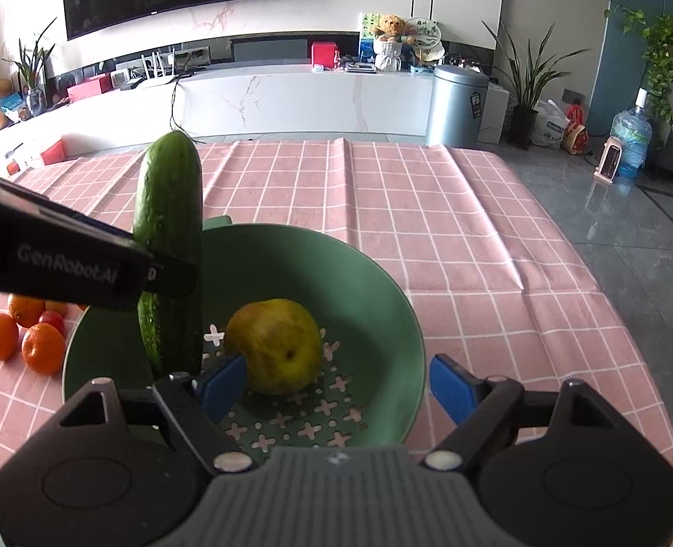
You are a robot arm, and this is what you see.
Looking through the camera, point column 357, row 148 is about 53 centimetres away.
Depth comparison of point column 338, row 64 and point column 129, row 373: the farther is point column 338, row 64.
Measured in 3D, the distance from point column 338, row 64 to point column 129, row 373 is 168 centimetres.
